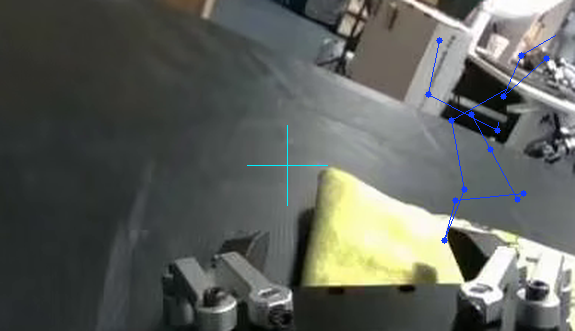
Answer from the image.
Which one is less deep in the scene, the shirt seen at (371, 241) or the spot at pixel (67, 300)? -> Looks like the spot at pixel (67, 300).
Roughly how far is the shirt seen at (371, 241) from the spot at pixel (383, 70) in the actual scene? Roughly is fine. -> About 130cm.
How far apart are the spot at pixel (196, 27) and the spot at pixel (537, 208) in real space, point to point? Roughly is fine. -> It comes to 41cm.
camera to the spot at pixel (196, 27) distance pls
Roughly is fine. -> Somewhere near 56cm.
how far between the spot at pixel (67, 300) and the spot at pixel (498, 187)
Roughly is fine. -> 40cm or so.
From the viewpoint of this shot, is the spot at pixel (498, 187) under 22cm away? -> nope
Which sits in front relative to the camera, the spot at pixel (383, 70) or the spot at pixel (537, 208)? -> It looks like the spot at pixel (537, 208) is nearer.
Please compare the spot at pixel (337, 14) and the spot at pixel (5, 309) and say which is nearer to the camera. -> Should be the spot at pixel (5, 309).
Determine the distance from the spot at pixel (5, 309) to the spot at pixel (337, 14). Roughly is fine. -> Roughly 580cm.
